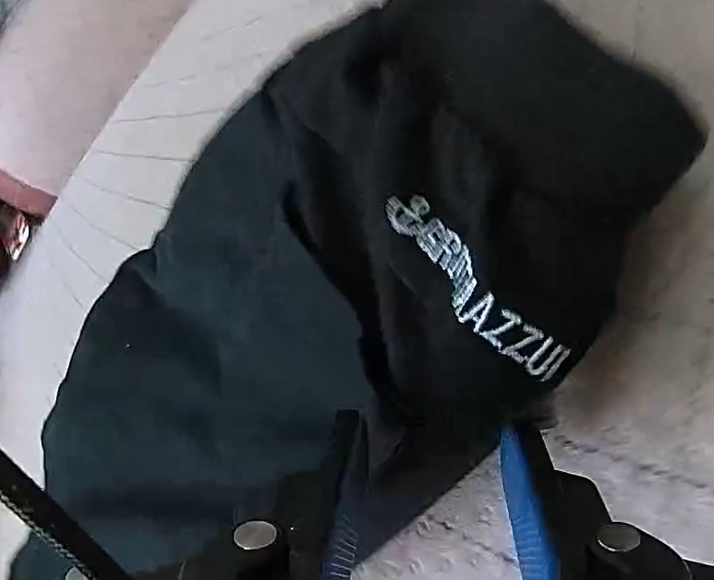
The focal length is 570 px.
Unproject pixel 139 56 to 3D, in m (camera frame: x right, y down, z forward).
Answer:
(-0.271, -0.276, 0.610)

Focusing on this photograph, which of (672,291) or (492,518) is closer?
(672,291)

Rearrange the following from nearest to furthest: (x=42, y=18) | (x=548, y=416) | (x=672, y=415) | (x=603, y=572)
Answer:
(x=603, y=572)
(x=672, y=415)
(x=548, y=416)
(x=42, y=18)

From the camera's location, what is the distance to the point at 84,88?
2.058ft

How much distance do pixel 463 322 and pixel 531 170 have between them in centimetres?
3.7

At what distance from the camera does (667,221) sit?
0.411ft

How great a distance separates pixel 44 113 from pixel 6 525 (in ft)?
1.691

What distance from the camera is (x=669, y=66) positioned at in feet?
0.444

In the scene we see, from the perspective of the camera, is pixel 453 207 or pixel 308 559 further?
pixel 453 207

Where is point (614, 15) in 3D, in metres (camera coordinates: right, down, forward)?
(0.081, -0.089, 0.154)

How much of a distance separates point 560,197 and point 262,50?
0.269 metres

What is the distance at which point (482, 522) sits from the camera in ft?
0.472

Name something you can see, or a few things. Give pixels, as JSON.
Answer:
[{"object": "pants", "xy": [366, 234]}]

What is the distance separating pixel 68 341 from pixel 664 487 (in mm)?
482

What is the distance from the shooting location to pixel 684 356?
4.48 inches

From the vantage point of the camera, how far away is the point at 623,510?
0.114 m

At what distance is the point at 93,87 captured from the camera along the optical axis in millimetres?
630

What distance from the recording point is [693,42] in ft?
0.429
